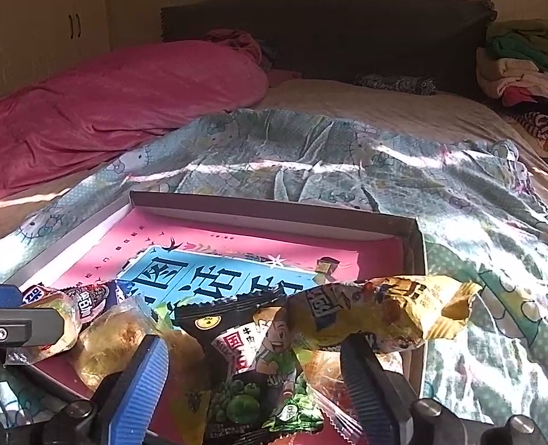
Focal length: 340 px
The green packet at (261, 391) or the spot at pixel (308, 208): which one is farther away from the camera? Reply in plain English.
When the green packet at (261, 391) and the spot at pixel (308, 208) are compared by camera distance, the farther is the spot at pixel (308, 208).

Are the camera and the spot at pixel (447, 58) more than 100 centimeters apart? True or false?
true

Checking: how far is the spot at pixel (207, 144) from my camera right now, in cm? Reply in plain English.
Seen from the camera, the spot at pixel (207, 144) lies at a depth of 63.1 centimeters.

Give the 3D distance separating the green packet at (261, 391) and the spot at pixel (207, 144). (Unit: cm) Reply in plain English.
Measured point to point, the green packet at (261, 391) and the spot at pixel (207, 144) are 56.5 centimeters apart.

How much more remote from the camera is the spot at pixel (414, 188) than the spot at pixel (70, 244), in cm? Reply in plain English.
In this image, the spot at pixel (414, 188) is behind the spot at pixel (70, 244) by roughly 14.2 centimeters.

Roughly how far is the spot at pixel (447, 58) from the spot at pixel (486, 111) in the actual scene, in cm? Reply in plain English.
From the spot at pixel (447, 58) to the spot at pixel (486, 111) it is 68.6 centimeters.

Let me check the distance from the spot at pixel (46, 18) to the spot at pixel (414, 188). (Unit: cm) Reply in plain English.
The real-world distance between the spot at pixel (46, 18) and the spot at pixel (414, 188) is approximately 281.3 centimeters.

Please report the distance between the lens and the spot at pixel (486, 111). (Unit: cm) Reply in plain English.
By my estimate, the spot at pixel (486, 111) is 108.6 centimeters from the camera.

